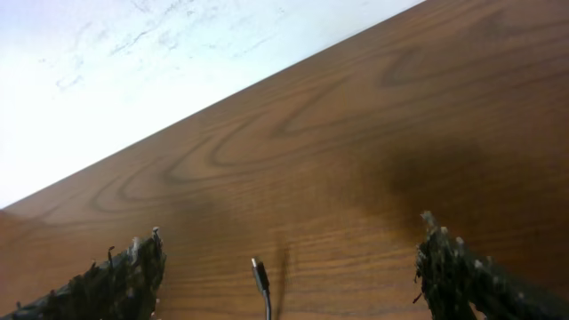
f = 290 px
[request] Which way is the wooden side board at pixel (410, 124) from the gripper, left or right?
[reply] Right, I think.
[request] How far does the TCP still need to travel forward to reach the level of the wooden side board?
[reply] The wooden side board is 18.2 cm ahead.
